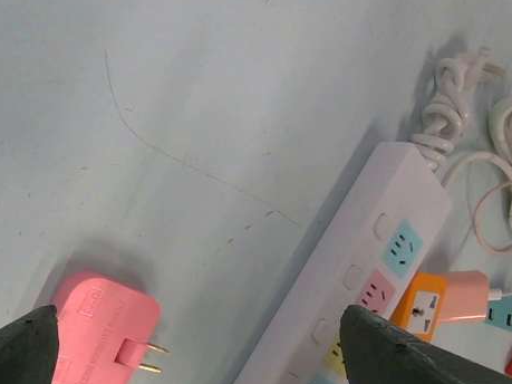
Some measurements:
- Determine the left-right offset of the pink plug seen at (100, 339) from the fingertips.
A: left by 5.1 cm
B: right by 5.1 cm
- A
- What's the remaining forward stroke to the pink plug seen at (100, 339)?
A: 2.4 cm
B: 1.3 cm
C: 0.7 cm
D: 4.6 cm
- D
